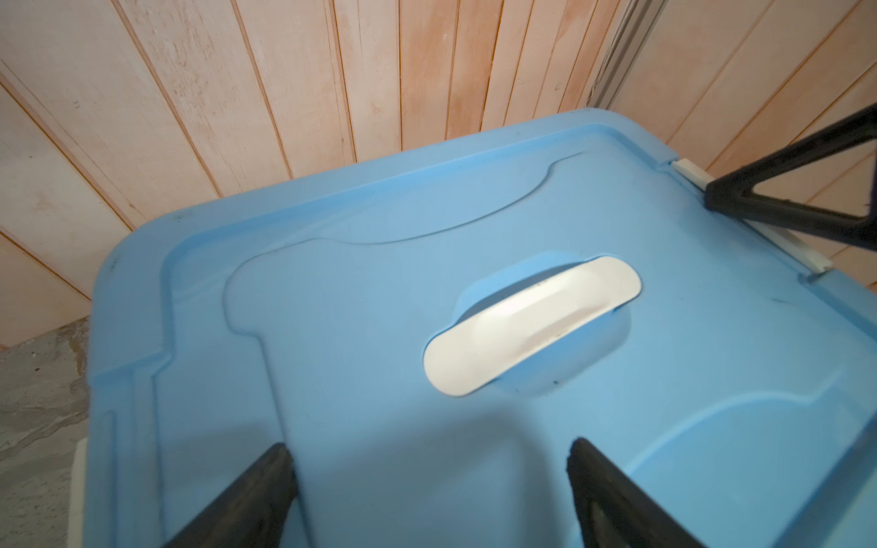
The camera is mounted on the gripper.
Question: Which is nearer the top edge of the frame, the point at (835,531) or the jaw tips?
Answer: The jaw tips.

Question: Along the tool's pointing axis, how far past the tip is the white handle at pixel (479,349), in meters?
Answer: About 0.037 meters.

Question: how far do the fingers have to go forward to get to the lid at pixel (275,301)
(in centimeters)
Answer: About 5.0 centimeters.

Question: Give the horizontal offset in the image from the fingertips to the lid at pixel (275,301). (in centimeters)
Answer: 6.2 centimeters to the left.

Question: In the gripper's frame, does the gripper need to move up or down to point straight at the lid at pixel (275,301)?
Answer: Up.

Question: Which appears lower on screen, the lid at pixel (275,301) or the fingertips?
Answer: The fingertips.

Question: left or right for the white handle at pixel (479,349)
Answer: Right.

